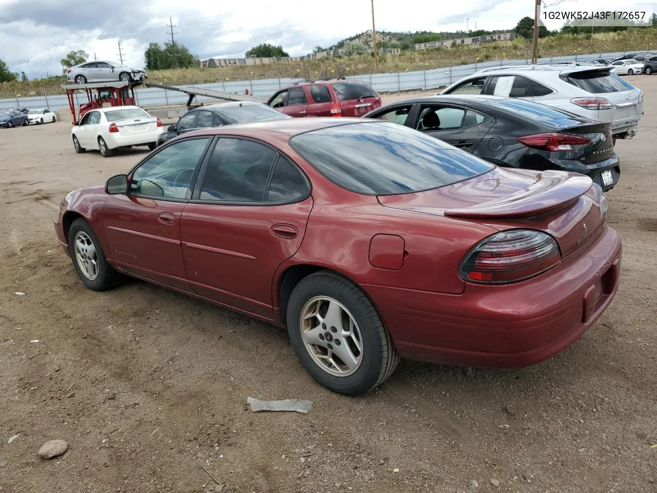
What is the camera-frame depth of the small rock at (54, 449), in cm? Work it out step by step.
Edge pixels: (38, 453), (68, 444)
True size across the view ≈ 16.2 cm
Size in the image = √((68 − 38)² + (453 − 444)²) = 31 px
Focal length ≈ 530 px
Distance from the camera = focal length × true size / size in the image = 530 × 16.2 / 31 = 277.0 cm
